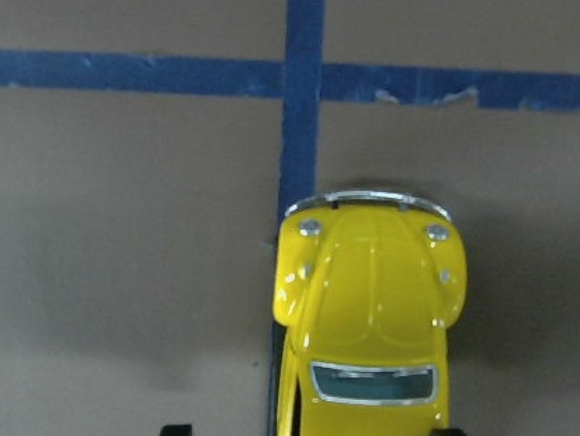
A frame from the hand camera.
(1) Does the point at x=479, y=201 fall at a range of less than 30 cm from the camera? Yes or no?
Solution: Yes.
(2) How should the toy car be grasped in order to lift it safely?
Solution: Gently, by both sides
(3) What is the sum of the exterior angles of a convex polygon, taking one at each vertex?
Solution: The exterior angles of a convex polygon sum to 360 degrees.
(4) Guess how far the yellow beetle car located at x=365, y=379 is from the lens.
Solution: About 14.7 cm.
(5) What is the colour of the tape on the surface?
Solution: Blue
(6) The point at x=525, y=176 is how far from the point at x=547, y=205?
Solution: About 1.0 cm.
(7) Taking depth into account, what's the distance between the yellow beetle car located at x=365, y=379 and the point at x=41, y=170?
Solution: About 10.4 cm.
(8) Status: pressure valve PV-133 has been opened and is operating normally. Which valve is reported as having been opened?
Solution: PV-133
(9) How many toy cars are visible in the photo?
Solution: One
